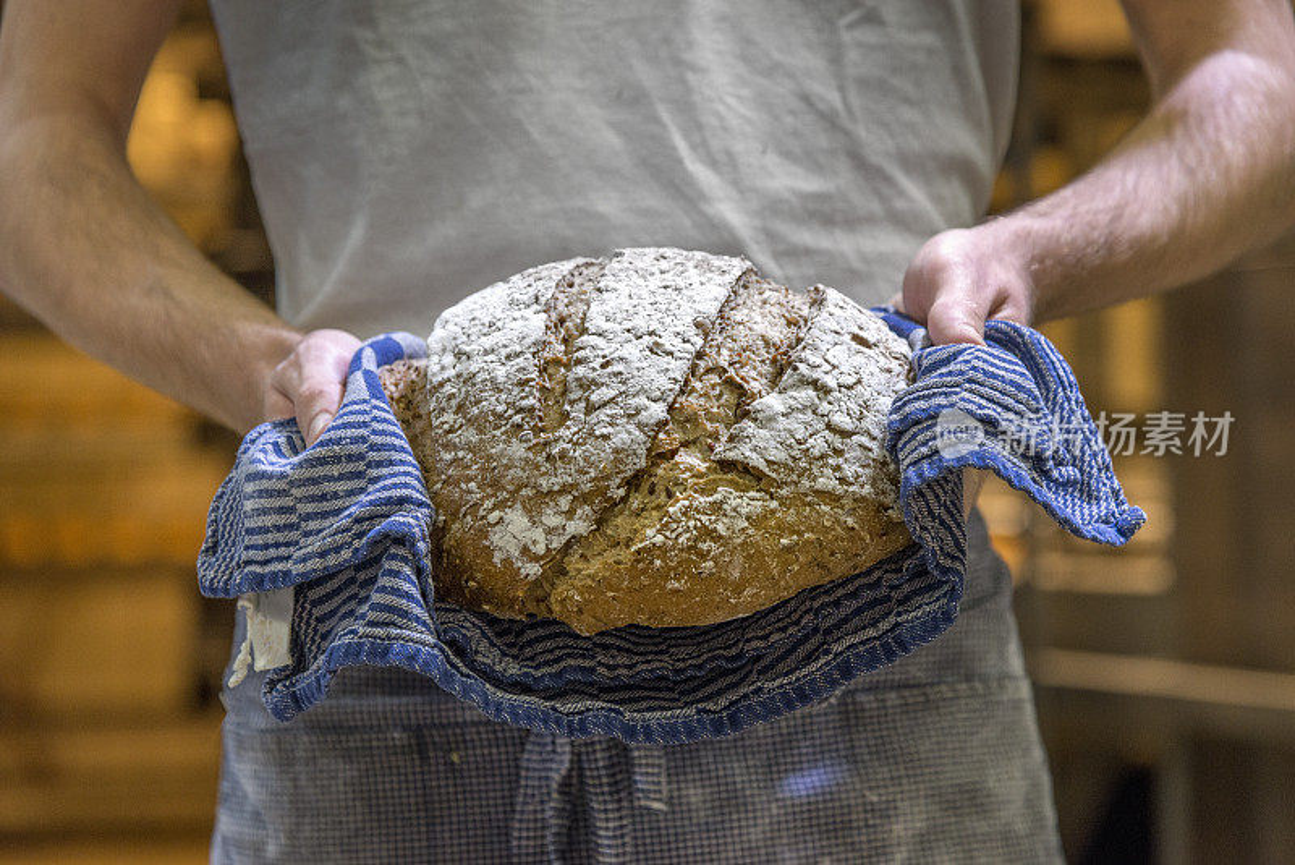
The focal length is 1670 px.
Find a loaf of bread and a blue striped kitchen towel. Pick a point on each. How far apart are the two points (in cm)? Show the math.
Loaf of bread: at (654, 443), depth ≈ 89.5 cm
Blue striped kitchen towel: at (638, 671), depth ≈ 88.9 cm
Offset in the image plane ≈ 12.2 cm
Depth offset = 89.5 - 88.9 = 0.6 cm
Total distance = √(offset in the image plane² + depth offset²) = √(12.2² + 0.6²) = 12.2 cm
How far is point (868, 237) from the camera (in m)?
1.089
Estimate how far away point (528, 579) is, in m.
0.885
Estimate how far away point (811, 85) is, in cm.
108.2
